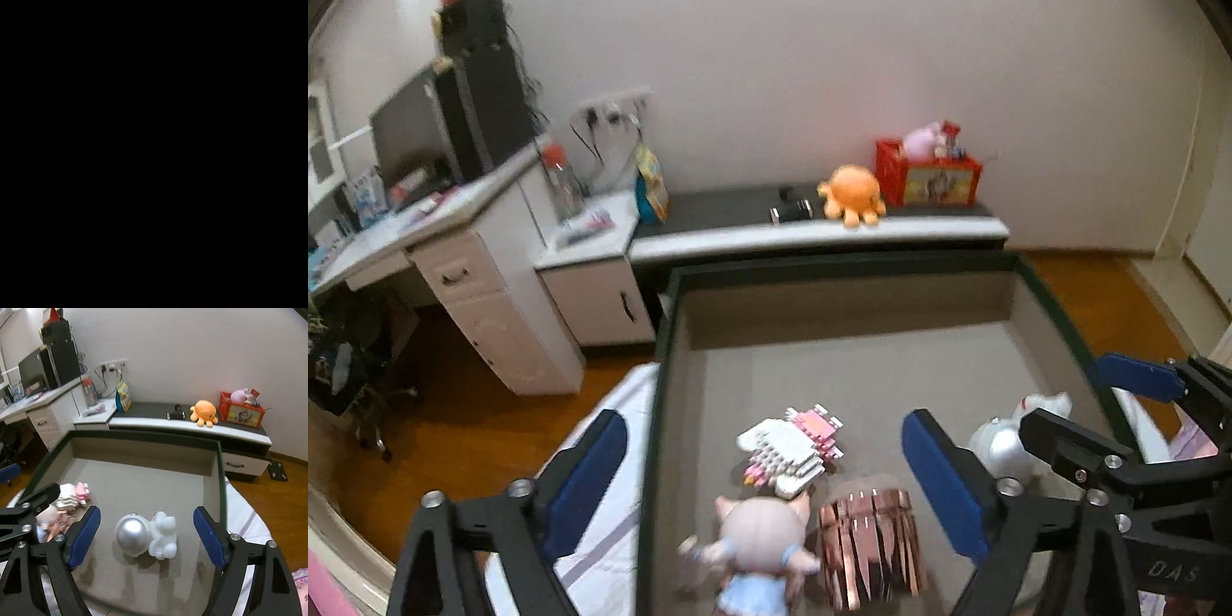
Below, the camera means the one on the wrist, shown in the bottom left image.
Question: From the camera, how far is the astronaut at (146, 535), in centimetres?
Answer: 12.4

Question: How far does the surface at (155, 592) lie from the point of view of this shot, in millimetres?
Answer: 116

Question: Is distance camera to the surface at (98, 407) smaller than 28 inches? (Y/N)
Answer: N.

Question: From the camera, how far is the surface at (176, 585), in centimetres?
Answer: 12.1

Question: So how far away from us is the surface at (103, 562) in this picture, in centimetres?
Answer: 14.1

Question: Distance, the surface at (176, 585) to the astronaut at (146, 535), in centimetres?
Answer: 7.9

